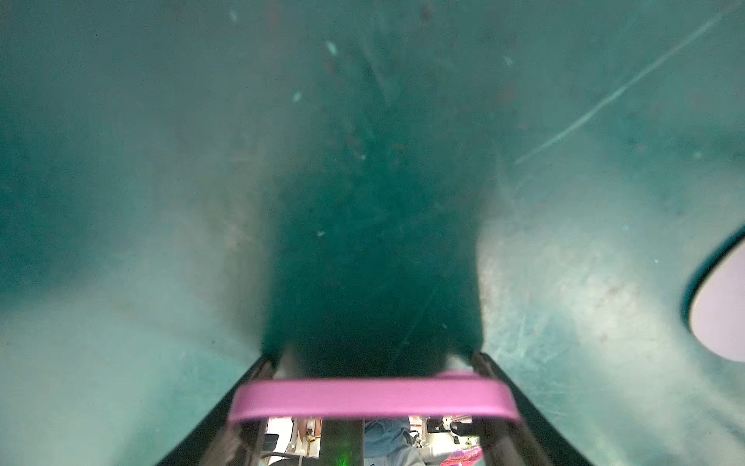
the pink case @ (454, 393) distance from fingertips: 40 millimetres
